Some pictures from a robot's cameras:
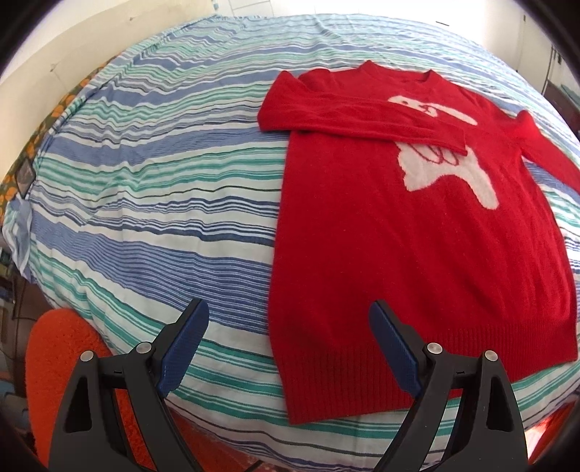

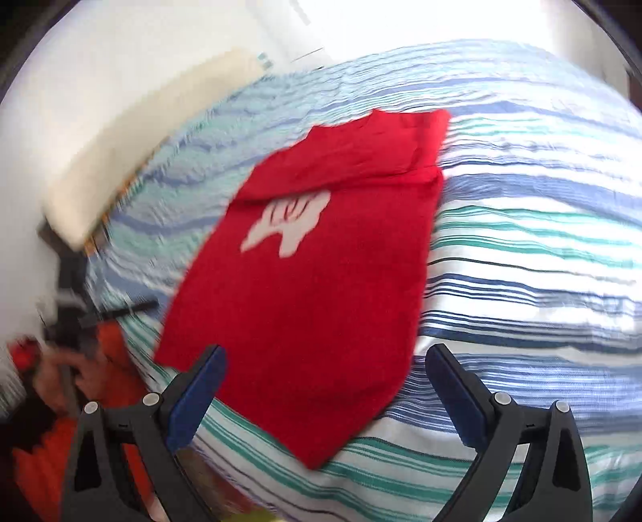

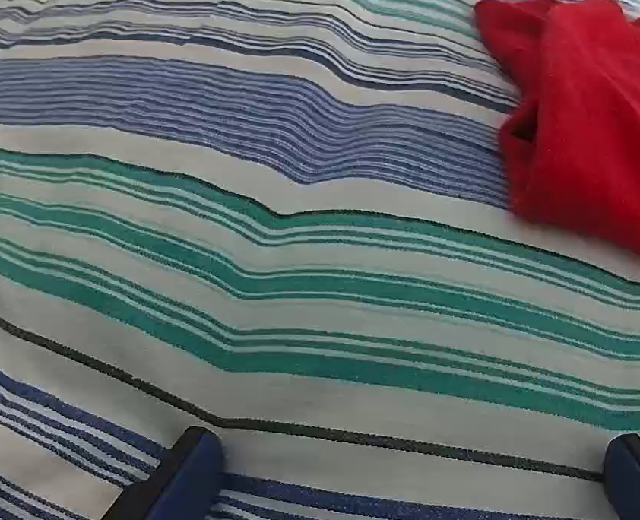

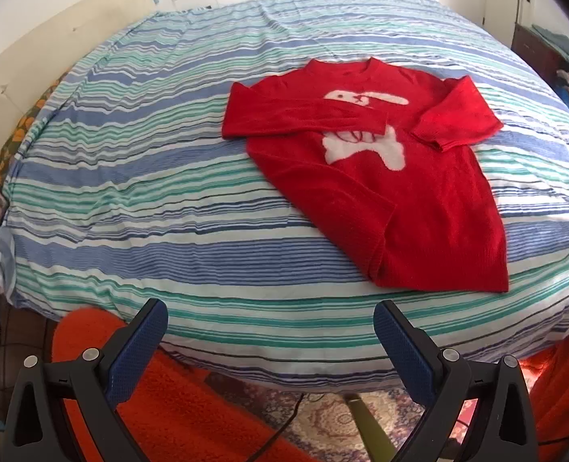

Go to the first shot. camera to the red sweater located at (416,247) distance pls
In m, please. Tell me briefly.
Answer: About 0.151 meters from the camera.
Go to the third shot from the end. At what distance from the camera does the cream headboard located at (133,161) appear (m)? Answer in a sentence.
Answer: It's 0.736 meters away.
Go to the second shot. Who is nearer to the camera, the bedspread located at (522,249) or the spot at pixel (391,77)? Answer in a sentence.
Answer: The bedspread located at (522,249) sits closer.
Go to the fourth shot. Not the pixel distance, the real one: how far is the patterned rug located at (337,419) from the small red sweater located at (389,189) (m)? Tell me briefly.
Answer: Approximately 0.624 meters.
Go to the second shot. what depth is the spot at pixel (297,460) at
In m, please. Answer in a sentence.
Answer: The depth is 0.131 meters.
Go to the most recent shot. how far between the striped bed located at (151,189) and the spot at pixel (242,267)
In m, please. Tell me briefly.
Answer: About 0.207 meters apart.
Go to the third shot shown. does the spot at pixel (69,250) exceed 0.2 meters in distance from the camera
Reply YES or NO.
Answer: NO
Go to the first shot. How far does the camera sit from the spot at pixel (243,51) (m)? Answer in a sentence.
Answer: I'd say 0.468 meters.
